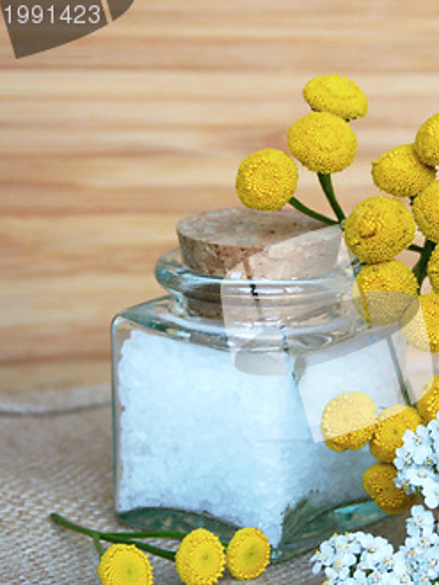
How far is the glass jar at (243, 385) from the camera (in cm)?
30.8
